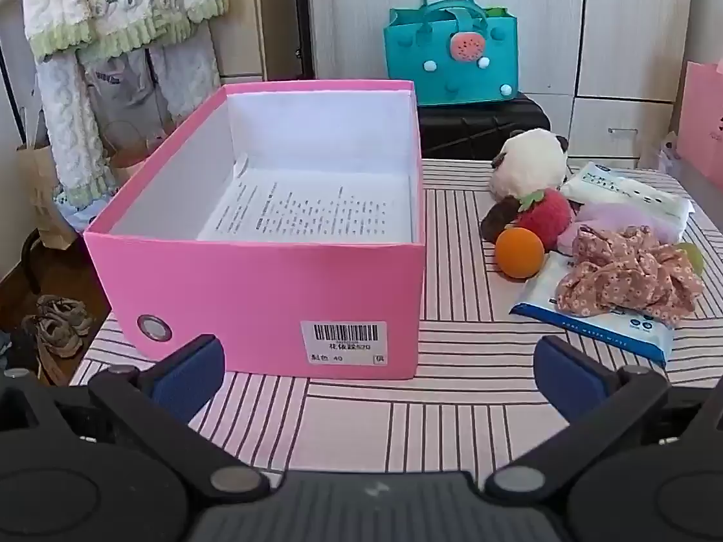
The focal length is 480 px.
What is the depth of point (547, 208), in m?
0.389
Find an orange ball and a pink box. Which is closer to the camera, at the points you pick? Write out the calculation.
Orange ball: pixel (520, 250), depth: about 37.2 cm
Pink box: pixel (272, 229), depth: about 44.5 cm
Depths: 37.2 < 44.5
Closer: orange ball
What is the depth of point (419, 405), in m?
0.286
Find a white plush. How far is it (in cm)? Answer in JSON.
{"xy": [531, 159], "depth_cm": 44.5}
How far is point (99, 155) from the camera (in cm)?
93.2
